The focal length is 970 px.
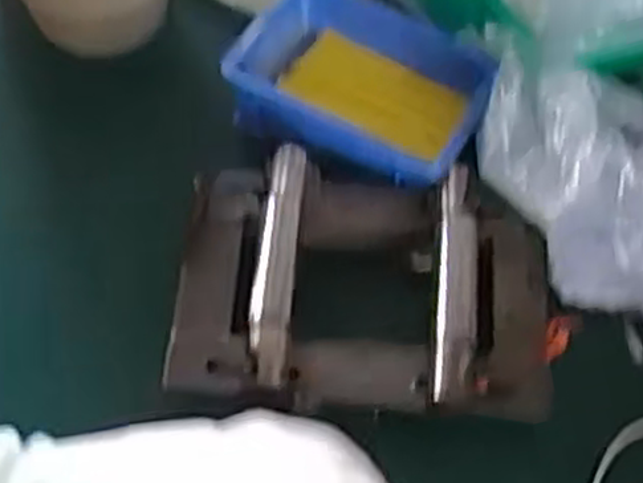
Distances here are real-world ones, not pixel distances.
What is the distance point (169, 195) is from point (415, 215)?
0.648 feet

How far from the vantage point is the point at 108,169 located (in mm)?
661

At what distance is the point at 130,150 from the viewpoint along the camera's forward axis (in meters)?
0.661

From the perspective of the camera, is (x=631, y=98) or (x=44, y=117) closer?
(x=631, y=98)

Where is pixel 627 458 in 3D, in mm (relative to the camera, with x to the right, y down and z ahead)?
(161, 114, 505)

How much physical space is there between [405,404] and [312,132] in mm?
172

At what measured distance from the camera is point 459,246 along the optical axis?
1.684 feet

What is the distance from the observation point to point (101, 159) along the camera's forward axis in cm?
66.1

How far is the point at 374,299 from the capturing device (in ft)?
1.828

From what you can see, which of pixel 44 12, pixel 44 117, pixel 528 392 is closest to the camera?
pixel 528 392

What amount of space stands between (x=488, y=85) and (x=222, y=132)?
19.8 centimetres

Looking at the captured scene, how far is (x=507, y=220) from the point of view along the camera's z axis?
0.543m

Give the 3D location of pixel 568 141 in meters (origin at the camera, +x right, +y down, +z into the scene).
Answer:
(0.117, -0.047, 0.455)

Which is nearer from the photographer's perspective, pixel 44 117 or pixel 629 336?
pixel 629 336

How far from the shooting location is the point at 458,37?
58.6 cm

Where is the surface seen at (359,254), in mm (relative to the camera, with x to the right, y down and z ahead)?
(22, 7, 566)

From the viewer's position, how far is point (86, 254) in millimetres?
670

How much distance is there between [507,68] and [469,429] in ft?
0.655

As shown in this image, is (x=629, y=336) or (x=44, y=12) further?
(x=44, y=12)

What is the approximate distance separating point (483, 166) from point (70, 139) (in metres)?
0.286

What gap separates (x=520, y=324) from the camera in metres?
0.521

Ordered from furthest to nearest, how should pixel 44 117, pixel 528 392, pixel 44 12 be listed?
pixel 44 117, pixel 44 12, pixel 528 392

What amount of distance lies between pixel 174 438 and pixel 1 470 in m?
0.047
